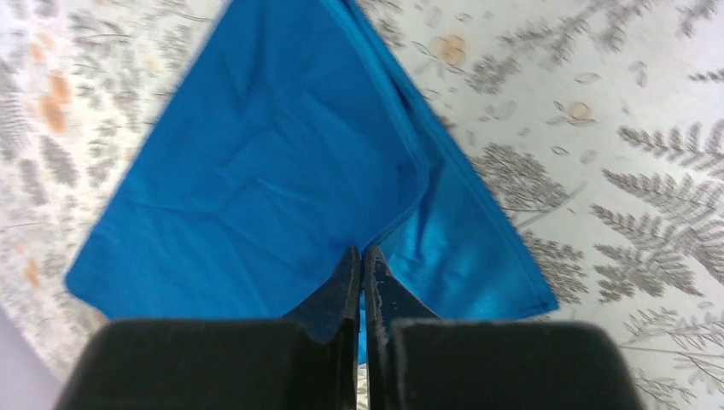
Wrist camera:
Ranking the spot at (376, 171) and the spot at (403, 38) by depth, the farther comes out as the spot at (376, 171).
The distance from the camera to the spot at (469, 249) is 21.5 cm.
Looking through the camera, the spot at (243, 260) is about 30.7 cm away.
